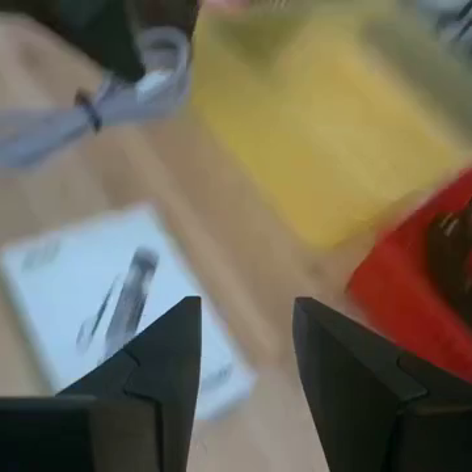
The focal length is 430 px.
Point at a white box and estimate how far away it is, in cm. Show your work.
Position in the image: (68, 269)
Opposite edges: (43, 371), (195, 281)
Size in the image = √((195 − 43)² + (371 − 281)²) = 177 px
Real size ≈ 8.5 cm
Depth = focal length × real size ÷ size in the image = 430 × 8.5 ÷ 177 = 20.6 cm
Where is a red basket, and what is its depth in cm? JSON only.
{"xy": [388, 287], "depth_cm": 24.4}
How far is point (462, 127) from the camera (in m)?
0.413
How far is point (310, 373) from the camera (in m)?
0.093
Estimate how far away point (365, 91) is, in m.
0.436
